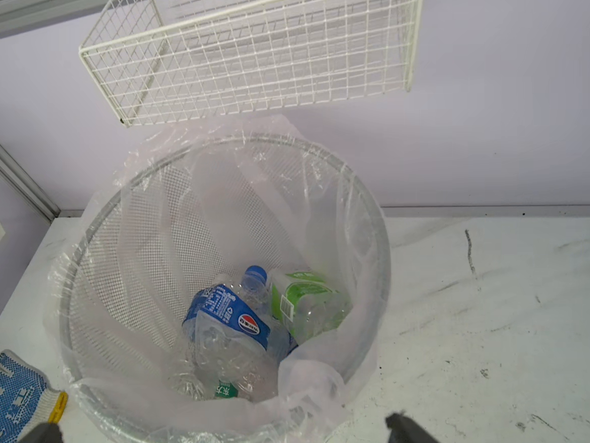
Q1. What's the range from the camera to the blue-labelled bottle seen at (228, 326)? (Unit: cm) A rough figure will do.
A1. The blue-labelled bottle seen at (228, 326) sits about 38 cm away.

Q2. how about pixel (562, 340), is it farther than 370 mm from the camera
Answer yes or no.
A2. yes

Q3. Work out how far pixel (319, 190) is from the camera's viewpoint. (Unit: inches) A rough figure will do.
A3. Pixel (319, 190) sits about 12 in away.

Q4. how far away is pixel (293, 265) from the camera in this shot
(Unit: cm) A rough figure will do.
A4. I'd say 43 cm.

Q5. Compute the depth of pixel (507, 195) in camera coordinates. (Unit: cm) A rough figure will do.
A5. Depth: 60 cm.

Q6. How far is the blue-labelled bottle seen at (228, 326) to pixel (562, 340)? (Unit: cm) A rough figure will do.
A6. roughly 40 cm

